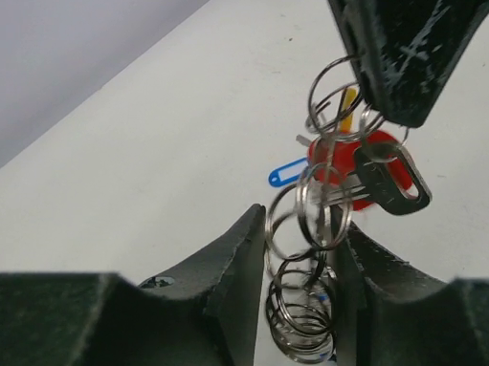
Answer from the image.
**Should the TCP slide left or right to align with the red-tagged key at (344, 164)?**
Right

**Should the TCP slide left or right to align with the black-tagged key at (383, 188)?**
Right

